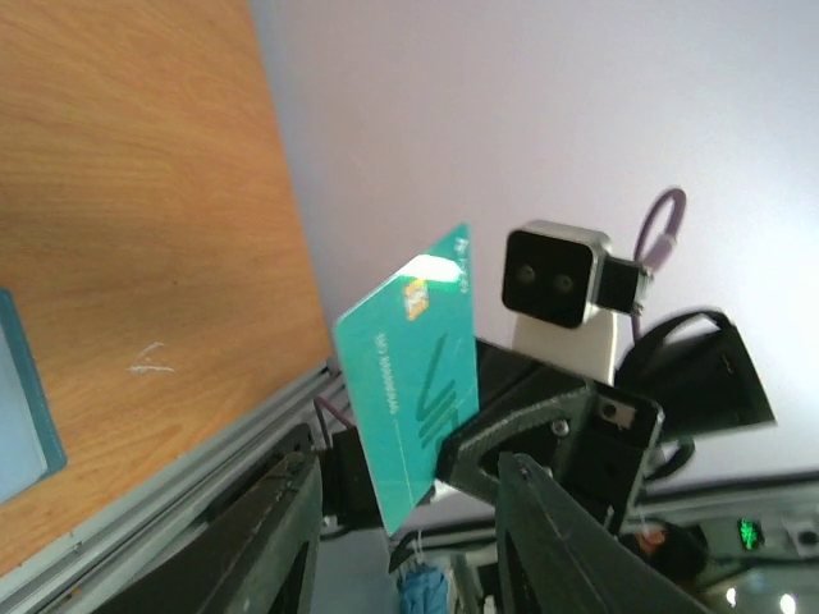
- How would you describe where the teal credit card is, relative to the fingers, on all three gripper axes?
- The hand-frame displacement from the fingertips to the teal credit card is 0cm left, 1cm up and 4cm forward.
